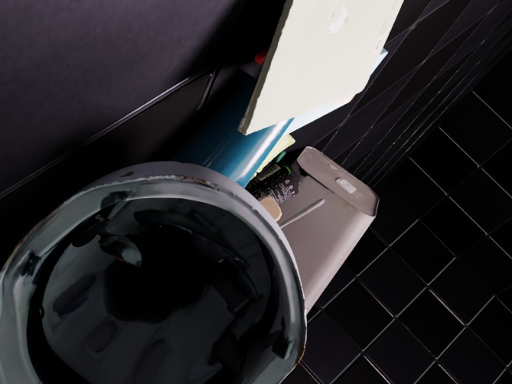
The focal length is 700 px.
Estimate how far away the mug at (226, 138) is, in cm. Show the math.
Edges: (253, 78), (178, 161)
Real span ~ 10.6 cm
Span in pixels = sqrt((253 - 178)**2 + (161 - 78)**2) = 112 px
Distance = focal length * real span / span in pixels = 700 * 10.6 / 112 = 66.2 cm
